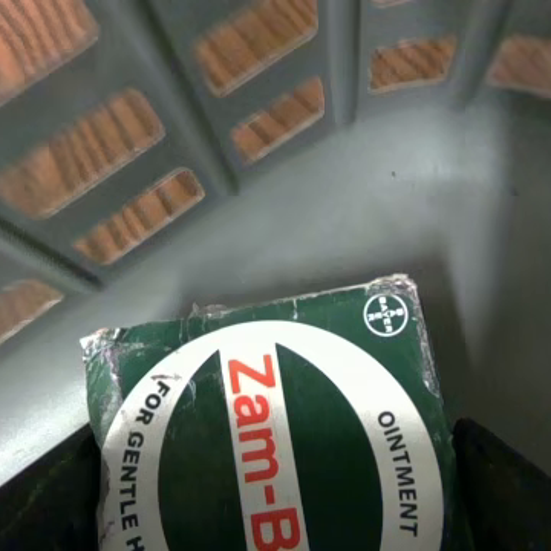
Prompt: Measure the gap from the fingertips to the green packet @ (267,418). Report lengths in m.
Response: 0.02 metres

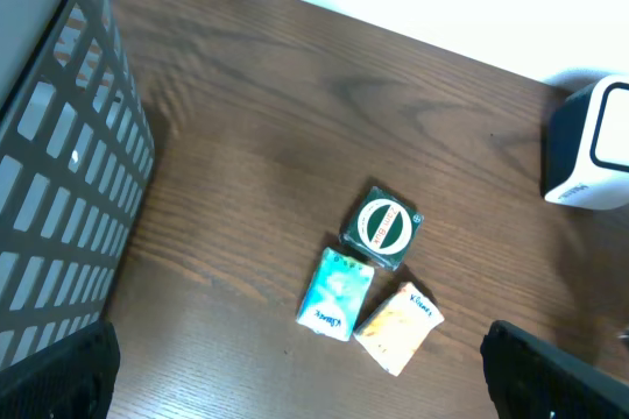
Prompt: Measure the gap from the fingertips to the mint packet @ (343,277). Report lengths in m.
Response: 0.26 metres

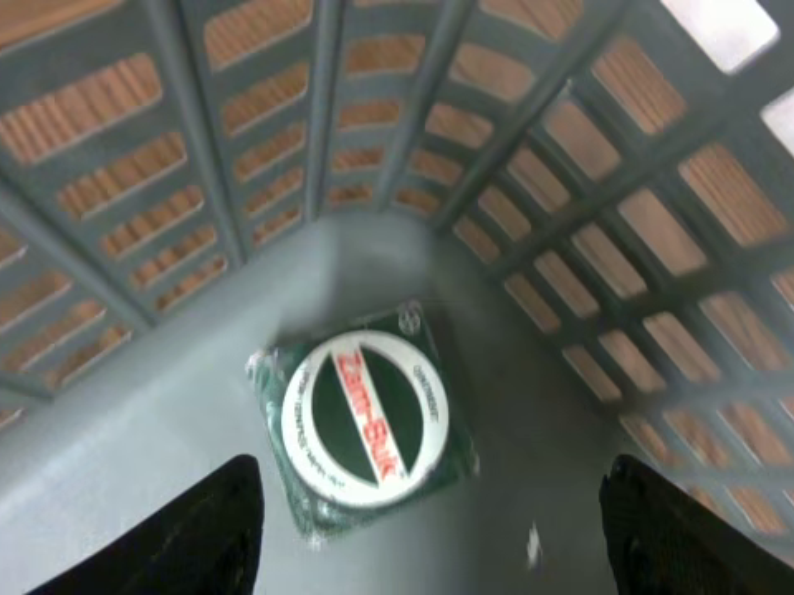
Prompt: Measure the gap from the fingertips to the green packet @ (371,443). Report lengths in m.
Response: 0.08 metres

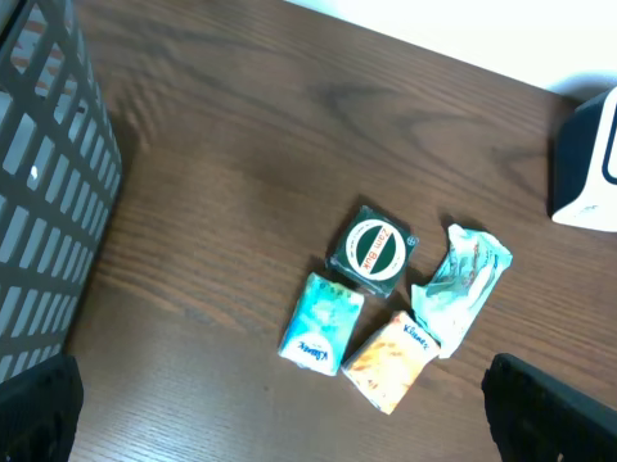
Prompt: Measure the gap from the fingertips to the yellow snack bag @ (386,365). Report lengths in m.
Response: 0.28 metres

